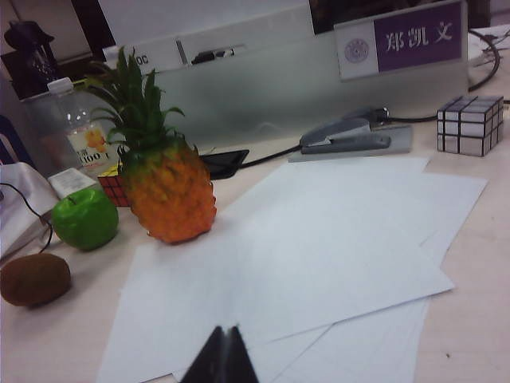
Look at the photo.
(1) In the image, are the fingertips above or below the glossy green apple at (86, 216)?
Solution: Below
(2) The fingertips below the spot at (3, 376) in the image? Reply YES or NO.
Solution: NO
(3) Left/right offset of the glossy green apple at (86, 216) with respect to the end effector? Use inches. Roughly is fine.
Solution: Left: 9 inches
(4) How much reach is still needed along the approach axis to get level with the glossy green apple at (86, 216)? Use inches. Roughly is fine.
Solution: Approximately 12 inches
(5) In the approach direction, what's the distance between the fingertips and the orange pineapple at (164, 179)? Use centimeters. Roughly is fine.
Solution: Approximately 28 centimeters
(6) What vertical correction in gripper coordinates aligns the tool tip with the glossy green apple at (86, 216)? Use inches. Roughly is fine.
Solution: Down: 7 inches
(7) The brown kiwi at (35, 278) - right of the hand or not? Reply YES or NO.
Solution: NO
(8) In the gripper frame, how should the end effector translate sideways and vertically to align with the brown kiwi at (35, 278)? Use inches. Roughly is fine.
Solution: Left: 9 inches, down: 8 inches
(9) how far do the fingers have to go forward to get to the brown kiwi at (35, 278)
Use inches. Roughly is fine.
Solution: Approximately 8 inches
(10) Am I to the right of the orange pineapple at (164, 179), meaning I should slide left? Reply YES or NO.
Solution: YES
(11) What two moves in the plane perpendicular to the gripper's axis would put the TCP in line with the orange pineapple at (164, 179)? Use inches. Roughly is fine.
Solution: Left: 4 inches, down: 5 inches
